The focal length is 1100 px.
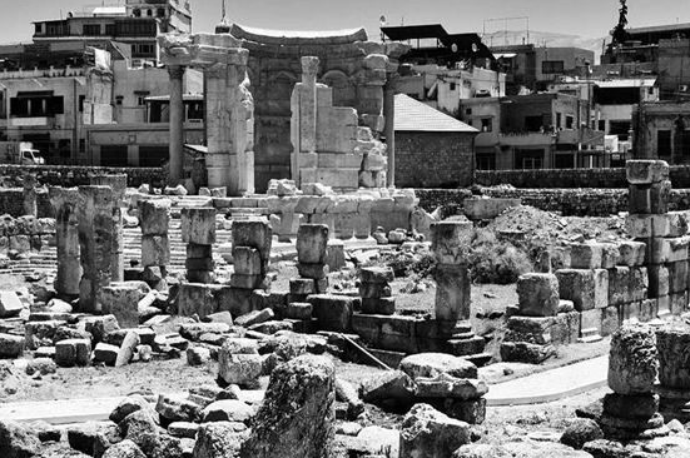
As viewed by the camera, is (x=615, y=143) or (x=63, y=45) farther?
(x=63, y=45)

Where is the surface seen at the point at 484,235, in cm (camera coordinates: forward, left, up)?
(2906, -367, -18)

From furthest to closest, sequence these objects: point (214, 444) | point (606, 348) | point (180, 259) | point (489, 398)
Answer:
point (180, 259)
point (606, 348)
point (489, 398)
point (214, 444)

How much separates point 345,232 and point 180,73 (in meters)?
8.44

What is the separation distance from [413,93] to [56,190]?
42.2m

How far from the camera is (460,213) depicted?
46.0m

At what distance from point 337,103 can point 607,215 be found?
13.1 metres

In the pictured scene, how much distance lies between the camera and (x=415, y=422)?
37.2 ft

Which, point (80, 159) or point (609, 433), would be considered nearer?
point (609, 433)

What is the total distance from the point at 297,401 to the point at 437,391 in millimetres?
4766

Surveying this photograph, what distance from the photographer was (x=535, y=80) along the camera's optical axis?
75813 mm

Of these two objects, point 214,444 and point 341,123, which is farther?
point 341,123

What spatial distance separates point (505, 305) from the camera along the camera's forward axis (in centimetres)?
2271

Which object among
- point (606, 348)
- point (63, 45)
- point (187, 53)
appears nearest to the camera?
point (606, 348)

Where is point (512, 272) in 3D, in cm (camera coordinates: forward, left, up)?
(2634, -402, -103)

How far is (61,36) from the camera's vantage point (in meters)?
80.2

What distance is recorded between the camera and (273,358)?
15.9 meters

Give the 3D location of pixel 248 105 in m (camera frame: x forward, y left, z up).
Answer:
(37.07, 3.23, 4.12)

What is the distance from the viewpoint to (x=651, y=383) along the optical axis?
43.3ft

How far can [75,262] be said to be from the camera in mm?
23607

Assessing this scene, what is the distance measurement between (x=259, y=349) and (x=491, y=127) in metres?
46.3

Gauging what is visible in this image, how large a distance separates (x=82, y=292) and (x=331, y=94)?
57.5 feet

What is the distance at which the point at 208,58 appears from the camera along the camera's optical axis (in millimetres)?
36878
